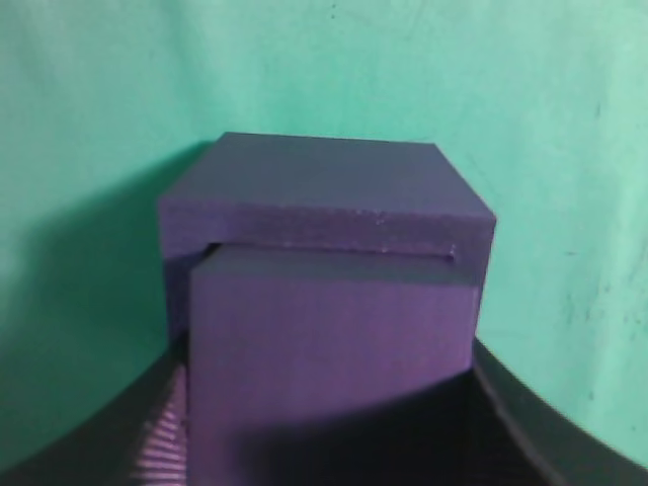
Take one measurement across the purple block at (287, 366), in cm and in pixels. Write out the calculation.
Actual span ≈ 5.3 cm
Endpoints: (189, 364), (463, 371)
Span in pixels = √((463 − 189)² + (371 − 364)²) = 274 px
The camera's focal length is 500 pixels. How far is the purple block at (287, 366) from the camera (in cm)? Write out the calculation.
Depth = focal length × actual span / span in pixels = 500 × 5.3 / 274 = 9.7 cm
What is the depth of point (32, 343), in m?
0.228
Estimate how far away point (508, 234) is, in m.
0.215
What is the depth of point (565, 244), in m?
0.215
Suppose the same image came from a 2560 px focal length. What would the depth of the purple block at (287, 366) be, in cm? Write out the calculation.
Depth = focal length × actual span / span in pixels = 2560 × 5.3 / 274 = 49.5 cm
